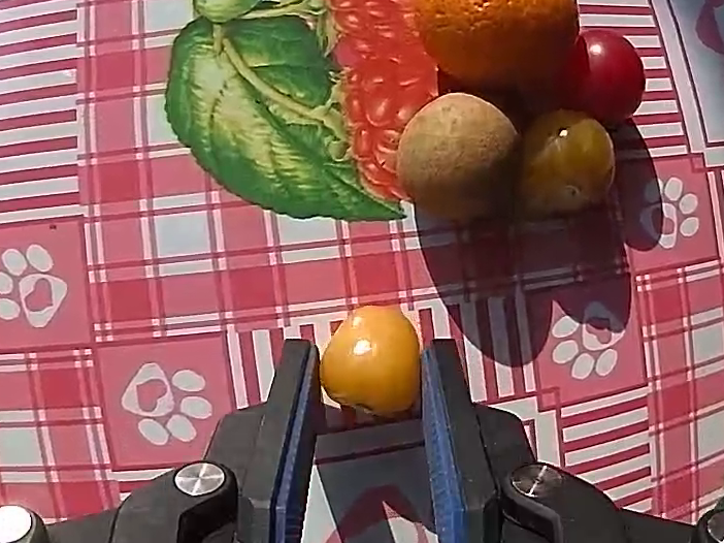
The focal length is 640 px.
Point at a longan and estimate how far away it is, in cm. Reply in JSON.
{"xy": [455, 158], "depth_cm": 12.3}
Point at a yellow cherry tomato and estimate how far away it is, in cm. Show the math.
Pixel: (370, 359)
Edge pixels: (368, 414), (373, 305)
Size in the image = √((373 − 368)² + (414 − 305)²) = 109 px
True size ≈ 2.1 cm
Depth = focal length × true size / size in the image = 640 × 2.1 / 109 = 12.3 cm
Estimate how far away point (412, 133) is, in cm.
12.8
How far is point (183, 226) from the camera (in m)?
0.133
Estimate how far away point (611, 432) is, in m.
0.141
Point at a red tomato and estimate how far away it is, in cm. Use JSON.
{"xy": [607, 75], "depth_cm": 13.4}
